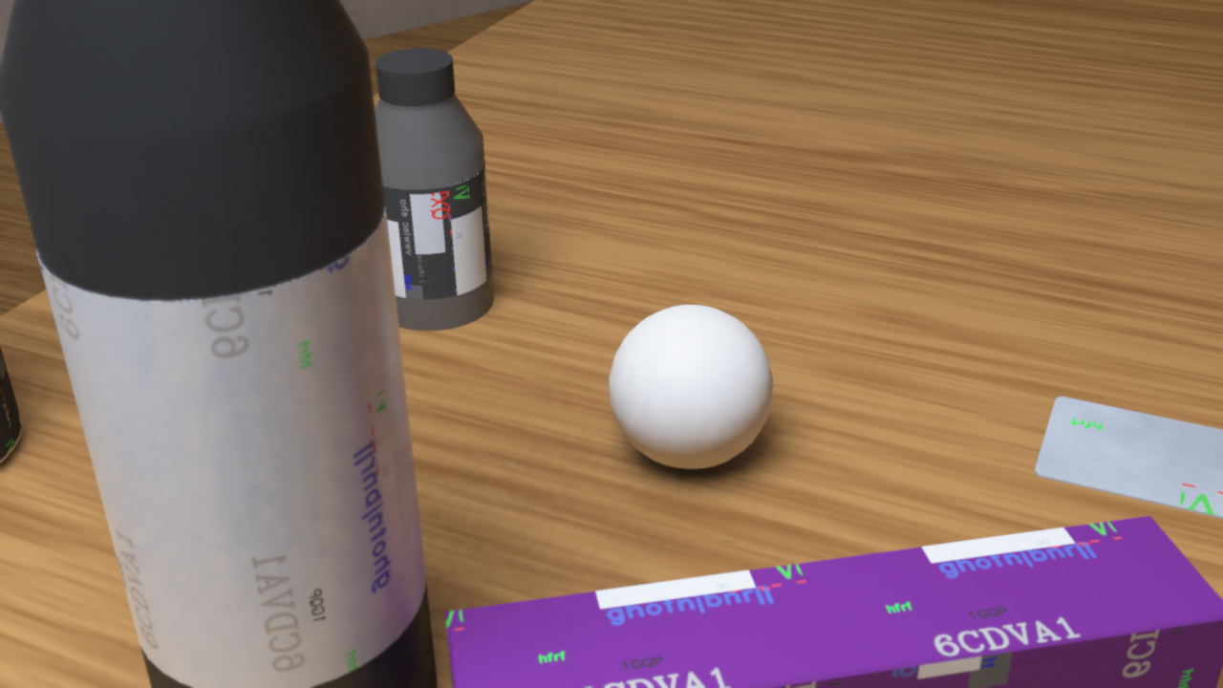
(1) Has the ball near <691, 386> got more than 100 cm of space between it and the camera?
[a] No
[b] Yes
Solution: [a]
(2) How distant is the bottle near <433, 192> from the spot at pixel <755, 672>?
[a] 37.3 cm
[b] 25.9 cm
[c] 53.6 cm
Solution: [b]
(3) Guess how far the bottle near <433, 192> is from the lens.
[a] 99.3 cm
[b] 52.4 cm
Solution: [b]
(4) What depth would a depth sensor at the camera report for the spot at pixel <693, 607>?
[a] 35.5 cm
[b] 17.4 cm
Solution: [a]
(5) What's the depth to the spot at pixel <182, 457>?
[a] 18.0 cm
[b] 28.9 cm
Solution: [b]
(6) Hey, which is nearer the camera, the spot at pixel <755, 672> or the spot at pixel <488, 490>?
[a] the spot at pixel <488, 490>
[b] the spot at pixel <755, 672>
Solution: [b]
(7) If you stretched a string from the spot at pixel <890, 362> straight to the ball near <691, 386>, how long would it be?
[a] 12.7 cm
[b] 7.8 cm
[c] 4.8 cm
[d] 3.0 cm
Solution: [a]
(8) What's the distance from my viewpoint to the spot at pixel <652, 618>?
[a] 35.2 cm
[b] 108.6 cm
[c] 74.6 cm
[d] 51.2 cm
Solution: [a]
